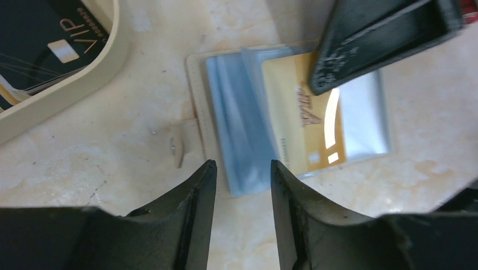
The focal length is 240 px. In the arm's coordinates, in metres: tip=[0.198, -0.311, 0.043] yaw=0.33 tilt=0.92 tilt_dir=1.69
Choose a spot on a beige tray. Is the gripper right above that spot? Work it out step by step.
Beige tray: at (29, 112)
Spot straight below the gripper: (235, 163)
Error right in the picture ≈ -0.107 m
Error up in the picture ≈ 0.028 m
Picture right, in the arm's axes = (cos(yaw), sin(yaw)) = (cos(0.33), sin(0.33)) = (0.946, 0.324)
Picture up, in the arm's axes = (-sin(yaw), cos(yaw)) = (-0.324, 0.946)
Move = error right × picture right + error up × picture up = -0.107 × (0.946, 0.324) + 0.028 × (-0.324, 0.946) = (-0.110, -0.008) m
New position = tip + move = (0.198, -0.311) + (-0.110, -0.008) = (0.088, -0.319) m
Length of the move = √((-0.110)² + (-0.008)²) = 0.110 m
Lined up (within 0.02 m)? 0.110 ≥ 0.02, so no
